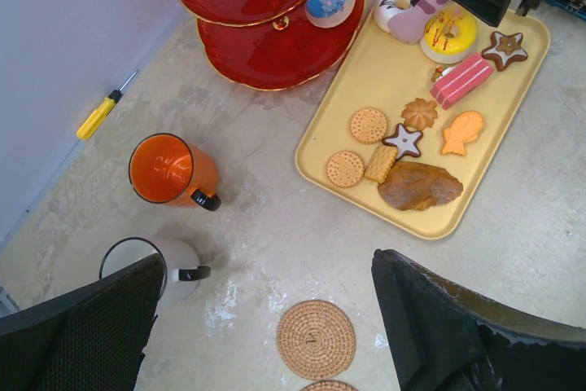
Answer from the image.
If the orange mug at pixel (x=172, y=170) were shoved to the left across the picture, would it head toward the edge or the middle?
the edge

Annotating this image, I draw a line starting at the white mug at pixel (x=184, y=272) and ending at the gripper. Does it head left or right?
right

